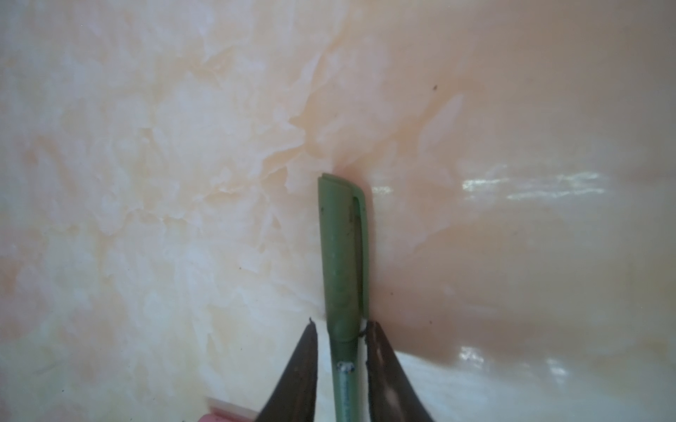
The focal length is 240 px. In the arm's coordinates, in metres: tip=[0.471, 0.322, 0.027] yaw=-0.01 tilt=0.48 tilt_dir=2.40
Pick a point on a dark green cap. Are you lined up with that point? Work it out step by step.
Dark green cap: pixel (342, 237)
Spot straight below the gripper: (339, 335)
Error right in the picture: about 0.003 m
Error up in the picture: about 0.040 m
Picture right, in the arm's axes = (cos(yaw), sin(yaw)) = (cos(-0.01), sin(-0.01)) = (1.000, -0.010)
Picture up, in the arm's axes = (-sin(yaw), cos(yaw)) = (0.010, 1.000)
Move = error right * picture right + error up * picture up = 0.003 * (1.000, -0.010) + 0.040 * (0.010, 1.000) = (0.003, 0.040) m
New position = tip + move = (0.471, 0.322) + (0.003, 0.040) = (0.474, 0.362) m
Distance to move = sqrt(0.003^2 + 0.040^2) = 0.040 m
Lined up (within 0.02 m)? 0.040 >= 0.02, so no
